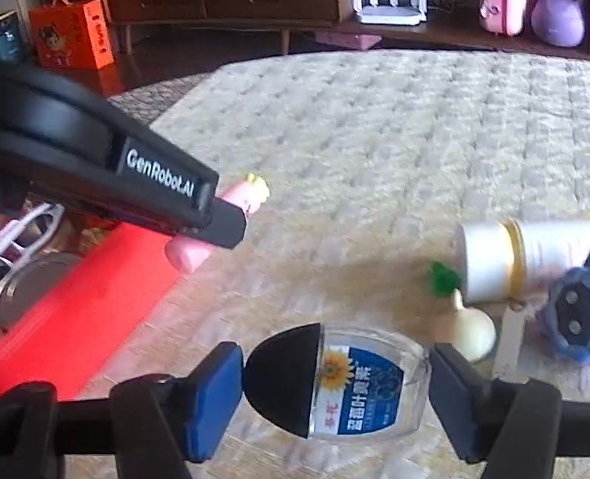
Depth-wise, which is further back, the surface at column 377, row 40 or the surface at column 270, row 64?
the surface at column 377, row 40

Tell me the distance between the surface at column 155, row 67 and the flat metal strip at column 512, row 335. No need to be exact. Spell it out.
two hundred fifteen centimetres

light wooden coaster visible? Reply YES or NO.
NO

